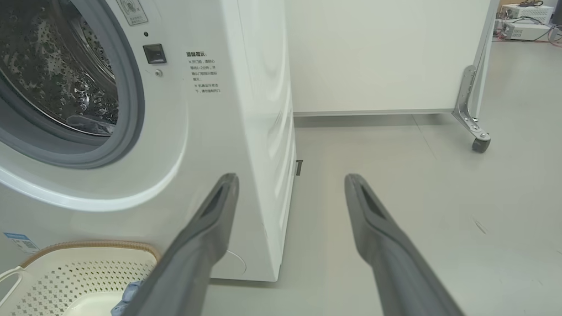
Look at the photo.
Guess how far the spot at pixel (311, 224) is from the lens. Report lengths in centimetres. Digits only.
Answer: 66.2
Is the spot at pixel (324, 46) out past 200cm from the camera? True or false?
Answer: False.
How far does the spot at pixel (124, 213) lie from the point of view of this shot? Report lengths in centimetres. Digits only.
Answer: 43.2
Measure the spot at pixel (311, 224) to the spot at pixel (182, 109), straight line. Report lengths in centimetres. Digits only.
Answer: 44.4
